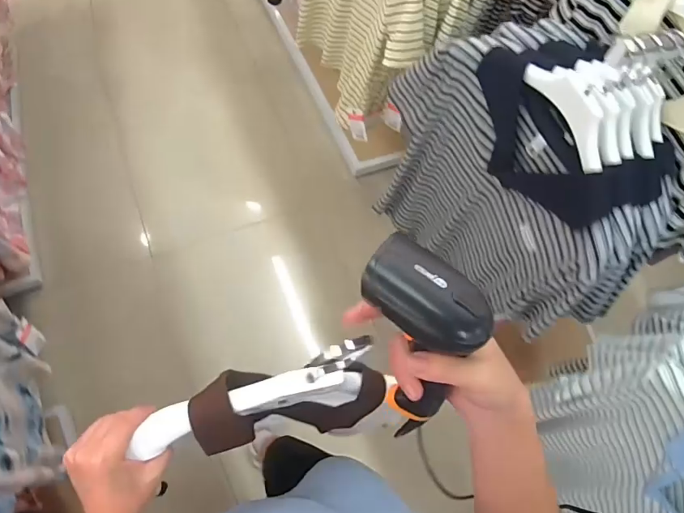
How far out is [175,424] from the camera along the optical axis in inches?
16.47

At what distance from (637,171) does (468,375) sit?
461mm

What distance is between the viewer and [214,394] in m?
0.434

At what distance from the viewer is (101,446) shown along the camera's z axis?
377 millimetres

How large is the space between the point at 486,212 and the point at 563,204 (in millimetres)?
179

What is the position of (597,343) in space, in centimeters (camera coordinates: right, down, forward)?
(40.9, 13.8, 71.4)

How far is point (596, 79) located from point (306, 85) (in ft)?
4.939

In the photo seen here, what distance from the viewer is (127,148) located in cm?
163.5

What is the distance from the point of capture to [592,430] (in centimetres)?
71.8

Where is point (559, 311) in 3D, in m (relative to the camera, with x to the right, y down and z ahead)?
(0.338, 0.086, 0.722)

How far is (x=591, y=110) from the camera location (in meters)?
0.554

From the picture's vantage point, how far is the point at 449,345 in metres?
0.343

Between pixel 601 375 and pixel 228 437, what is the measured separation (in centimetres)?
53.3

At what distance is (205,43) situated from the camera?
6.267 ft

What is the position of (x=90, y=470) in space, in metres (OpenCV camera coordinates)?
(-0.215, 0.191, 0.368)

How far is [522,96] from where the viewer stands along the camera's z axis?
0.664 m
